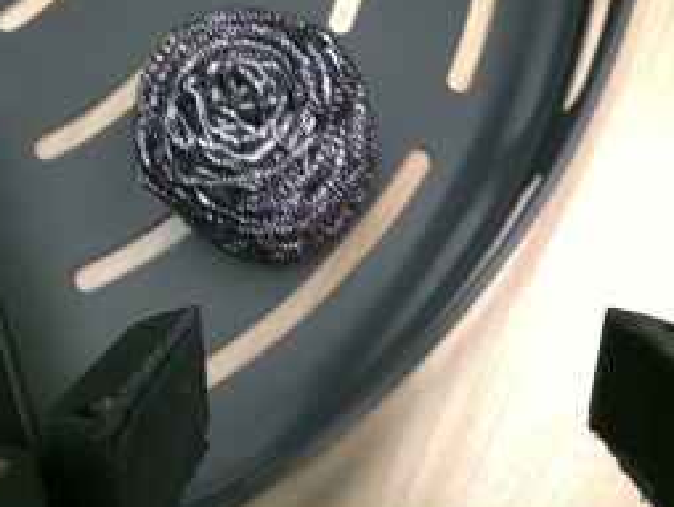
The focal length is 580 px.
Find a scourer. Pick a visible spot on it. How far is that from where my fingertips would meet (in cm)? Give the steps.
Where the fingertips would meet: at (399, 346), depth ≈ 11.4 cm
Scourer: at (256, 134), depth ≈ 12.9 cm
Forward = object depth − fingertip depth = 12.9 − 11.4 = 1.5 cm
Right of the fingertips ≈ -3.1 cm
Down from the fingertips ≈ -4.6 cm
Total distance = √(forward² + right² + down²) = √(1.5² + (-3.1)² + (-4.6)²) = 5.7 cm
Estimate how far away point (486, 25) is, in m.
0.178
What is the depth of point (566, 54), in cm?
17.7
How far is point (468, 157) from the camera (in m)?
0.173
